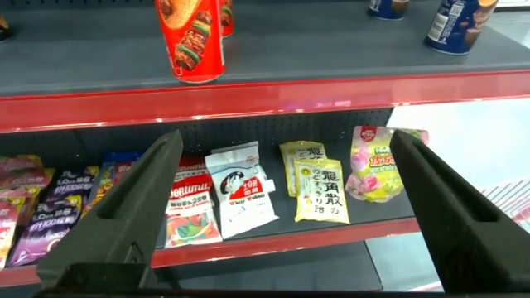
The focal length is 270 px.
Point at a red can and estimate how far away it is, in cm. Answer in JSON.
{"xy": [190, 21], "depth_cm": 27.5}
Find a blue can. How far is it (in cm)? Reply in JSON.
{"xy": [462, 15], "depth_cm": 37.7}
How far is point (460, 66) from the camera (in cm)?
38.5
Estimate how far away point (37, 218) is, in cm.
66.0
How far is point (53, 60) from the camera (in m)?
0.37
